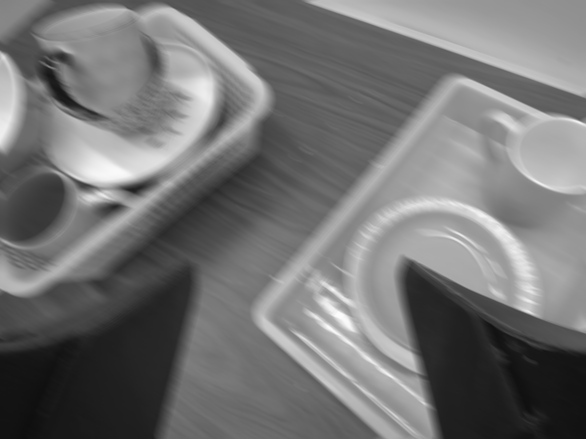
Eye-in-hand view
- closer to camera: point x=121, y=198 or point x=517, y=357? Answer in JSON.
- {"answer": "point x=517, y=357"}
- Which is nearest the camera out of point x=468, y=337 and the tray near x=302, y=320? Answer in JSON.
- {"answer": "point x=468, y=337"}
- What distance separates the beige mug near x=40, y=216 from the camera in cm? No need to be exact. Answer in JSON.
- {"answer_cm": 37}
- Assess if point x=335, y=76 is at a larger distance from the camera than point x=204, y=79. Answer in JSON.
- {"answer": true}
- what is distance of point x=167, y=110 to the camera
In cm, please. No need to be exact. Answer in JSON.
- {"answer_cm": 41}
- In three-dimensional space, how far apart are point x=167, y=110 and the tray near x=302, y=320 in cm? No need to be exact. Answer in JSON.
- {"answer_cm": 28}
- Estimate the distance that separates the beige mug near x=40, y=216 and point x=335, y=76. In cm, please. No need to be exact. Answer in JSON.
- {"answer_cm": 42}
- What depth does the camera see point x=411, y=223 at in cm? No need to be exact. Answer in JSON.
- {"answer_cm": 39}
